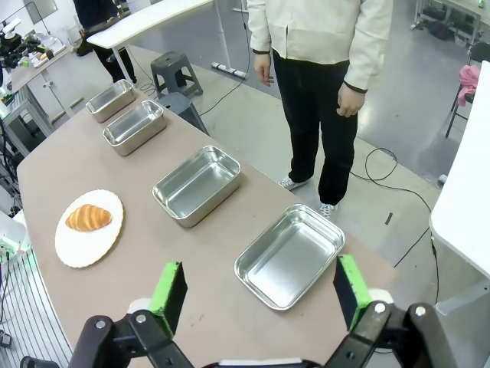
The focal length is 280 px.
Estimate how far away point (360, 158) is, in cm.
173.3
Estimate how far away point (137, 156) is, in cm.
75.2
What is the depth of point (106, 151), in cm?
79.0
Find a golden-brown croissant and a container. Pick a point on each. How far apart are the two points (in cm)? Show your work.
Golden-brown croissant: pixel (89, 218), depth: about 60.7 cm
Container: pixel (285, 261), depth: about 51.1 cm
Gap across the image: about 46.7 cm
Depth gap = 60.7 - 51.1 = 9.6 cm
Straight-line distance = sqrt(gap across the image^2 + depth gap^2) = sqrt(46.7^2 + 9.6^2) = 47.7 cm
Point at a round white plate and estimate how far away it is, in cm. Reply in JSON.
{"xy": [79, 248], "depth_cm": 58.5}
